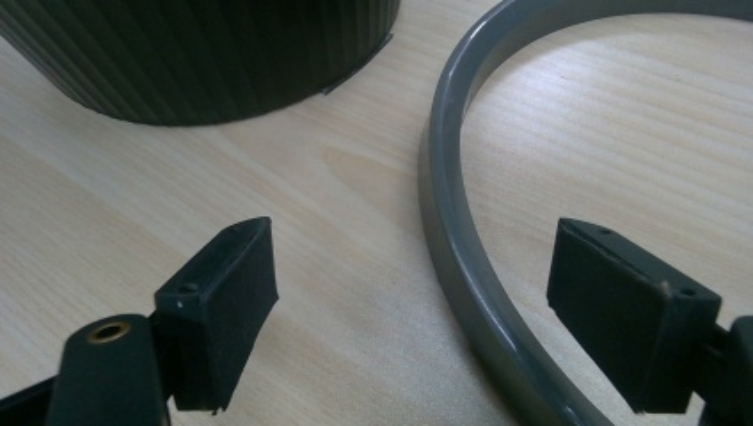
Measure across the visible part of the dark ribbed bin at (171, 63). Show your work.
True size ≈ 13.6 cm
Opposite edges: (32, 63), (363, 63)
Size in pixels = 363 - 32 = 331 px
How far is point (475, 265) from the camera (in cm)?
9.4
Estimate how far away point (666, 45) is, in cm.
18.7
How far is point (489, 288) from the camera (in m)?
0.09
